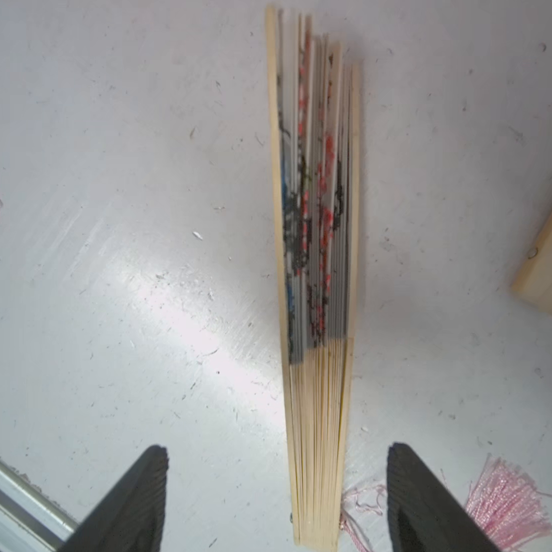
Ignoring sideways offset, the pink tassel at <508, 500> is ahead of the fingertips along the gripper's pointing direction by 35 millimetres.
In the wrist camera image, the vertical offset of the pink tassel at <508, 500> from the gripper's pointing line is 78 millimetres down.
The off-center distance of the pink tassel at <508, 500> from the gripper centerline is 127 millimetres to the right.
